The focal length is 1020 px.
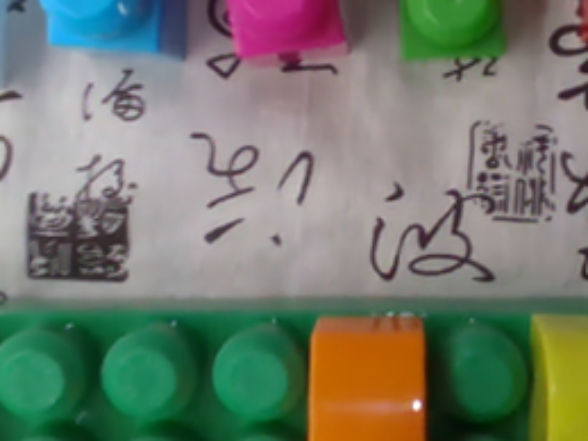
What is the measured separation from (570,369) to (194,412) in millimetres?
113

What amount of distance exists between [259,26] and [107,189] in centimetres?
8.6

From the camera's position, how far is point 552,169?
318 millimetres

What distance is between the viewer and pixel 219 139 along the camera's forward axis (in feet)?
1.067

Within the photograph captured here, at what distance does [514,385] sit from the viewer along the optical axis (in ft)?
0.934

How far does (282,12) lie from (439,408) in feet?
0.397

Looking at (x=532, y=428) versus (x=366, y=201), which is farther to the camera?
(x=366, y=201)

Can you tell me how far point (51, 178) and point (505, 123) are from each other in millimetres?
144

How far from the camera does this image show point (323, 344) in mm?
283

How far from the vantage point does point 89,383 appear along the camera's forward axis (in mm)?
308

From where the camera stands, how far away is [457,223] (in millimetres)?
320

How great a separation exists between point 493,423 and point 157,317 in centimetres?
10.5

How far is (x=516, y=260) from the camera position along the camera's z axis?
12.55 inches

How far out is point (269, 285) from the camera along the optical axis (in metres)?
0.329

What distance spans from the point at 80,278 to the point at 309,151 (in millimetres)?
84

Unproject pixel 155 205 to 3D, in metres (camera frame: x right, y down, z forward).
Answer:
(-0.044, -0.005, 0.329)

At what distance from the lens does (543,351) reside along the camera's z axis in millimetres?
276

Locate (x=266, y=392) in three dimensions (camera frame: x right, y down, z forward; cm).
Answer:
(-0.8, 4.9, 29.3)

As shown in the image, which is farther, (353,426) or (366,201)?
(366,201)

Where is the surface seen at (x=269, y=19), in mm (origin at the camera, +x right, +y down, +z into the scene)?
(-6, -52, 268)
